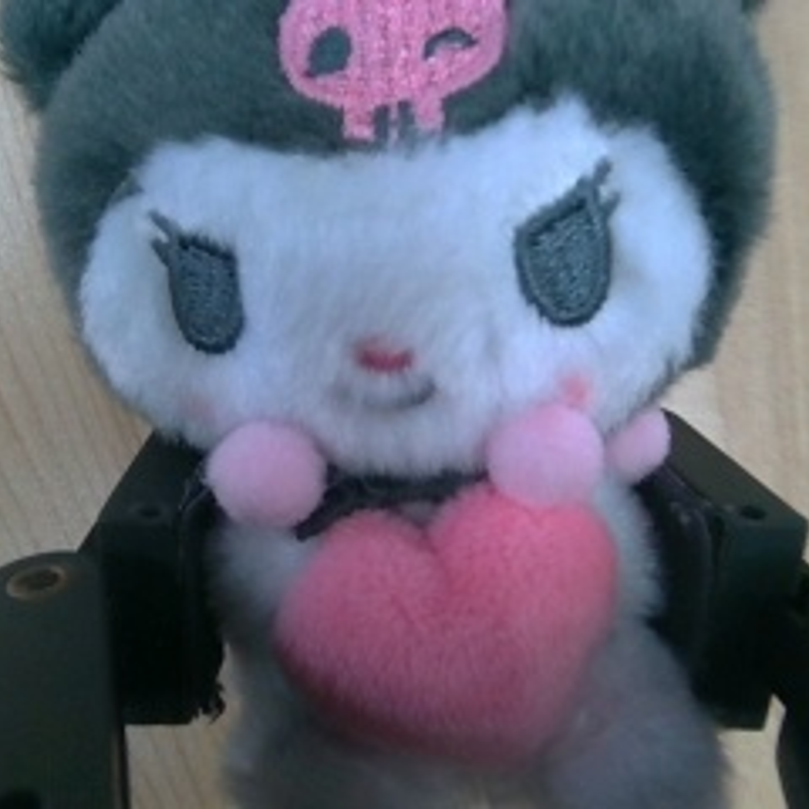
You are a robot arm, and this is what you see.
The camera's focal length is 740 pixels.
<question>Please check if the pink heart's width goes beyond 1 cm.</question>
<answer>Yes.</answer>
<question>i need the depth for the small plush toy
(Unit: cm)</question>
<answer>6.2</answer>
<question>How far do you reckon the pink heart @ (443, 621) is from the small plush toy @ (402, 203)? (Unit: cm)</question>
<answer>3.6</answer>
